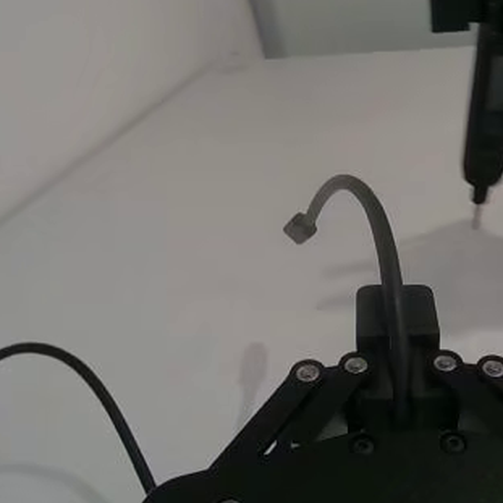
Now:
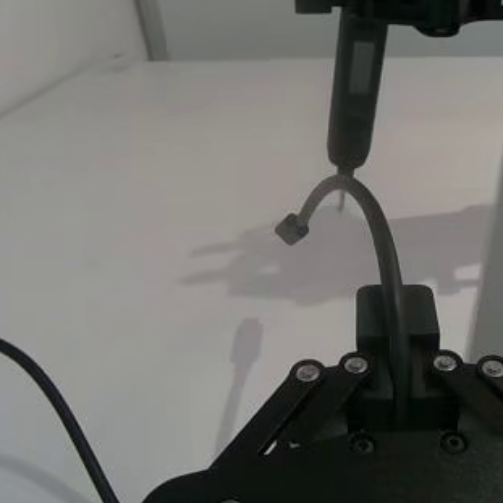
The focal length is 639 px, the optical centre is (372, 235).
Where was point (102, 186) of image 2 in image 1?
[230, 198]
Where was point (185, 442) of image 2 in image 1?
hidden
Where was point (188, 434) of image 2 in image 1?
hidden
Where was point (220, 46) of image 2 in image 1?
[334, 38]
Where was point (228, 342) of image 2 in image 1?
hidden
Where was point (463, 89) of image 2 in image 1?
out of view
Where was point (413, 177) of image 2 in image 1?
out of view
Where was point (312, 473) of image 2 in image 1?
on the gripper
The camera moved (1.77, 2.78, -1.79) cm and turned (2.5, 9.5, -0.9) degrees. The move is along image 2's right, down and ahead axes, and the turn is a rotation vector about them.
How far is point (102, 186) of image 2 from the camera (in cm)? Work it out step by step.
Same point in image 1: (230, 198)
Lens distortion: small
Corrected for the turn = (230, 198) rotated by (-2.5, -9.5, 0.9) degrees = (114, 222)
Disparity in y = 222 - 186 = 36 px
Pixels from centre = 222 - 235 = -13 px
Depth = (focal length * move down - pixels from centre * move ahead) / disparity = (639 * 2.78 - (-13) * (-1.79)) / 36 = (1776.42 - 23.27) / 36 = 1753.15 / 36 = 48.7 cm
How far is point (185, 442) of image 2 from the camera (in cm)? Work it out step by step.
Same point in image 1: hidden, so can't triangulate
Depth by eye ≈ 26.9 cm
